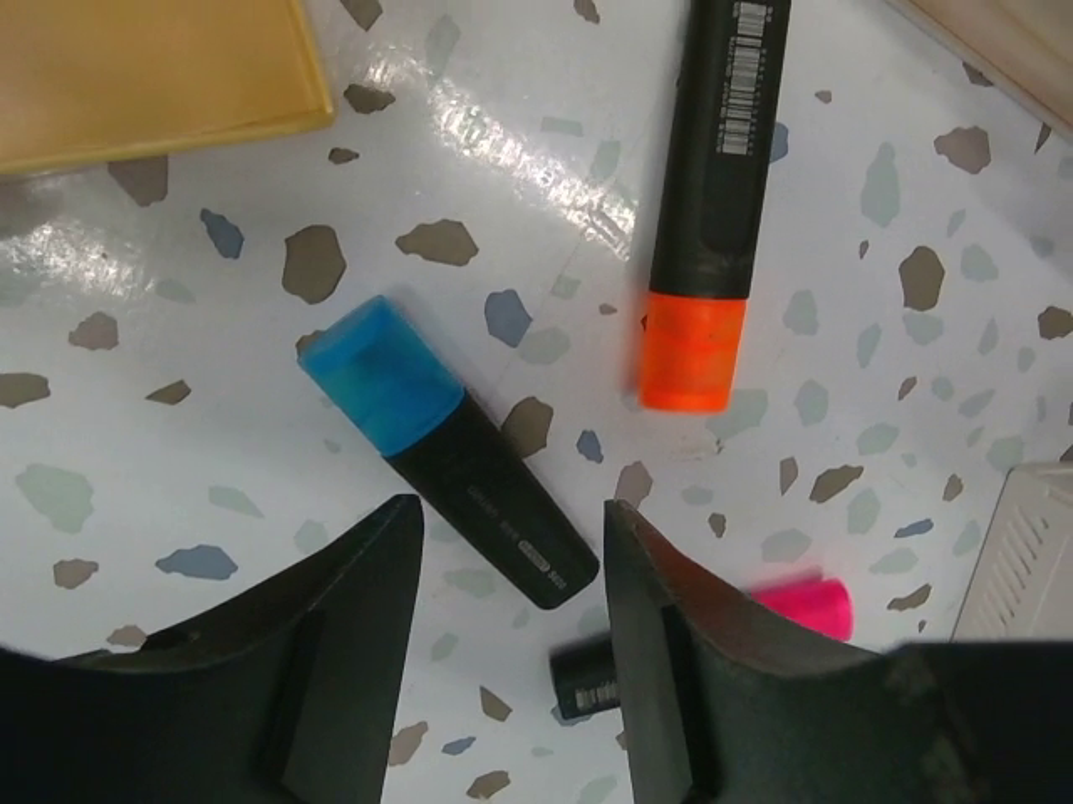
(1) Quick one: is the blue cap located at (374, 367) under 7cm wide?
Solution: Yes
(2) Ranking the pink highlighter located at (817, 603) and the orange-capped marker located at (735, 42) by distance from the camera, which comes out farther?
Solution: The pink highlighter
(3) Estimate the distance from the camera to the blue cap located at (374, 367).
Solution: 15.3cm
